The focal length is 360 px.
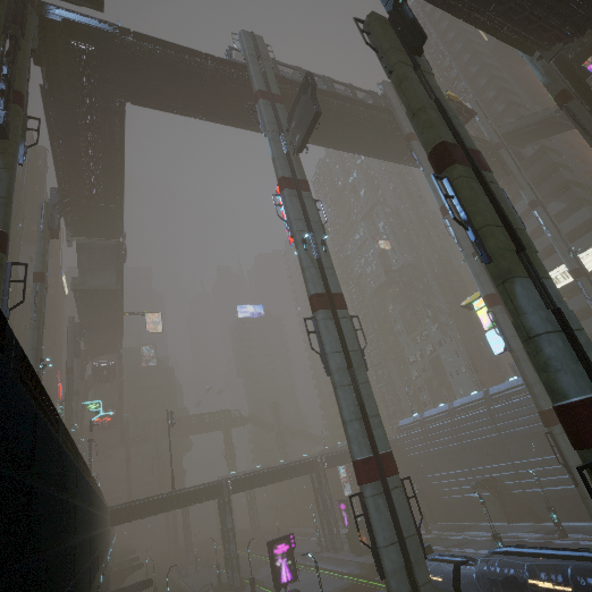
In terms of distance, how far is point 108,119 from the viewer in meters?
32.6

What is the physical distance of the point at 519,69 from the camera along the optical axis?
61.2 m

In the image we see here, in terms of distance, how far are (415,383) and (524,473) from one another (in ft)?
111

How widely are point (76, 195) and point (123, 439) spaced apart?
60080mm

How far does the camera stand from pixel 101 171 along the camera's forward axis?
121 feet

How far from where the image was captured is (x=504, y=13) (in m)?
19.2

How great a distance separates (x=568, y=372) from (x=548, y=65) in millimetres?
25883

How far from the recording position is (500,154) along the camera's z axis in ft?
140

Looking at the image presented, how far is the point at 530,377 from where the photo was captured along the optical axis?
2451 centimetres

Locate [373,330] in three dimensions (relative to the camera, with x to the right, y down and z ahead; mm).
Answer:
(17361, 7734, 78835)

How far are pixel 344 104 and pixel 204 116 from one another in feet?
44.2

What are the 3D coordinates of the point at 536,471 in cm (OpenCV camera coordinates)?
(2515, 1824, 3588)

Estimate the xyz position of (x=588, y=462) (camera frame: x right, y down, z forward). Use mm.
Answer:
(6892, 3916, 8073)

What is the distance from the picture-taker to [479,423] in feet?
138

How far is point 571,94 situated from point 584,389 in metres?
23.1

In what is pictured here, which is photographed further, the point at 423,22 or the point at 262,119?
the point at 423,22

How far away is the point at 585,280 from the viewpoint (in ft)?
115

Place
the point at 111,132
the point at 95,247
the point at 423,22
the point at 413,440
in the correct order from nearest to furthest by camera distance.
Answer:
the point at 111,132 < the point at 95,247 < the point at 413,440 < the point at 423,22

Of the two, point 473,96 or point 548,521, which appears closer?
point 548,521

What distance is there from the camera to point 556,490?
1345 inches

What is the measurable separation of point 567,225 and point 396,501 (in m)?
44.3

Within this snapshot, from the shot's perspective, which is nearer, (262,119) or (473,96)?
(262,119)

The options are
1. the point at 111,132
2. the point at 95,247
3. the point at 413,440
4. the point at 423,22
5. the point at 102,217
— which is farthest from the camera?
the point at 423,22
